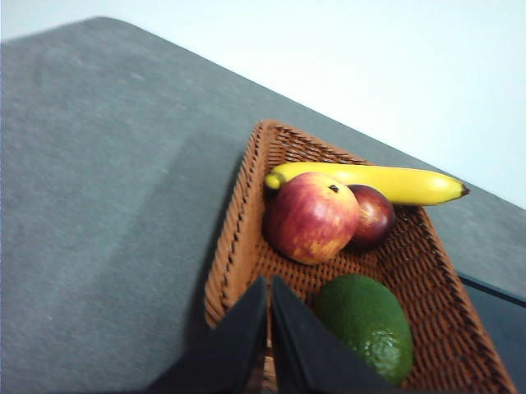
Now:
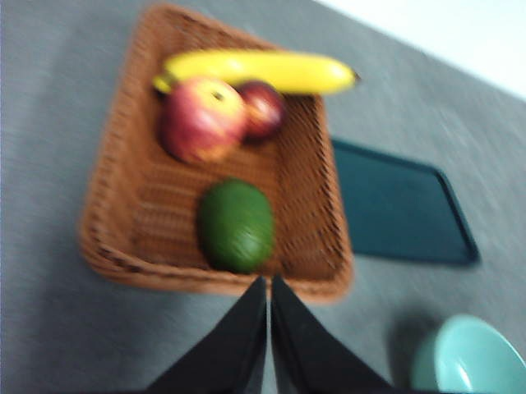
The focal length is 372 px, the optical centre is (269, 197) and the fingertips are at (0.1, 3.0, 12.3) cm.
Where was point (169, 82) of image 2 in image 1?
[280, 180]
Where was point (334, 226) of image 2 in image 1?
[479, 346]
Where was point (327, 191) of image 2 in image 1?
[457, 303]
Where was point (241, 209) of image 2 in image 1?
[373, 303]
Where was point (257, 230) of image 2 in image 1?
[395, 330]
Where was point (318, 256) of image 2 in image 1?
[463, 384]
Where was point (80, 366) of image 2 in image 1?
out of view
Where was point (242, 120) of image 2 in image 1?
[357, 215]
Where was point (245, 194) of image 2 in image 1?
[374, 287]
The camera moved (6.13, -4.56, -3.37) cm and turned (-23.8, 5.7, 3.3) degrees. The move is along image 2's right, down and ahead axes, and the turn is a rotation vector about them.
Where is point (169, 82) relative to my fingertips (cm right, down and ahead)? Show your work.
In image 1: (280, 180)
Lens distortion: small
Corrected for the turn = (280, 180) rotated by (23.8, -5.7, -3.3) degrees = (236, 12)
Shift in y = 12 − 82 = -70 px
Pixels from centre = 12 − 197 = -185 px
Depth = (focal length × move down − pixels from centre × move ahead) / shift = (372 × (-4.56) − (-185) × (-3.37)) / (-70) = (-1696.32 − 623.45) / (-70) = -2319.77 / (-70) = 33.1 cm
Right of the camera = (x − centre x) × depth / focal length = (169 − 269) × 33.1 / 372 = -8.9 cm
Down from the camera = (y − centre y) × depth / focal length = (82 − 197) × 33.1 / 372 = -10.2 cm
Offset = (right, down, depth) − fingertips = (-8.9, -10.2, 33.1) − (0.1, 3.0, 12.3) = (-9.0, -13.2, 20.8) cm
If I closed now, would that point be between the fingertips? no
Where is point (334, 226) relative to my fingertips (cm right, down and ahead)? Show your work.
In image 1: (479, 346)
Lens distortion: small
Corrected for the turn = (479, 346) rotated by (23.8, -5.7, -3.3) degrees = (424, 171)
Shift in x = 424 − 334 = 90 px
Pixels from centre = 424 − 269 = 155 px
Depth = (focal length × move right − pixels from centre × move ahead) / shift = (372 × 6.13 − 155 × (-3.37)) / 90 = (2280.36 − (-522.35)) / 90 = 2802.71 / 90 = 31.1 cm
Right of the camera = (x − centre x) × depth / focal length = (334 − 269) × 31.1 / 372 = 5.4 cm
Down from the camera = (y − centre y) × depth / focal length = (226 − 197) × 31.1 / 372 = 2.4 cm
Offset = (right, down, depth) − fingertips = (5.4, 2.4, 31.1) − (0.1, 3.0, 12.3) = (5.3, -0.6, 18.8) cm
If I closed now, would that point be between the fingertips? no
